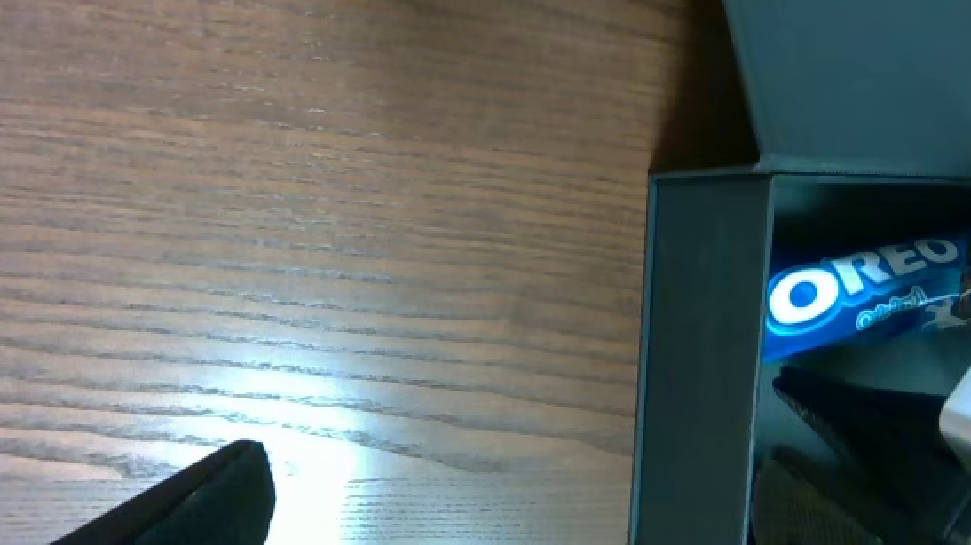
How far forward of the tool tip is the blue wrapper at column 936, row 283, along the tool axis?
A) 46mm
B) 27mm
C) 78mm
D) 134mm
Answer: D
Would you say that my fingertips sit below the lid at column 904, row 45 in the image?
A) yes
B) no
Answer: A
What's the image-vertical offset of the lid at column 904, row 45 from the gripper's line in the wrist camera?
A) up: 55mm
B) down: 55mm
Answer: A
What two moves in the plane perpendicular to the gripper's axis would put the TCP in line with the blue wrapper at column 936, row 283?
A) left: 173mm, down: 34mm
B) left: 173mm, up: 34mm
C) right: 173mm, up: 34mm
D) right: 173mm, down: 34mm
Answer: D
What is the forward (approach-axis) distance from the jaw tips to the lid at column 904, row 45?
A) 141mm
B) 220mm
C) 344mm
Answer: A
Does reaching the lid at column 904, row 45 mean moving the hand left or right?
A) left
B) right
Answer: B
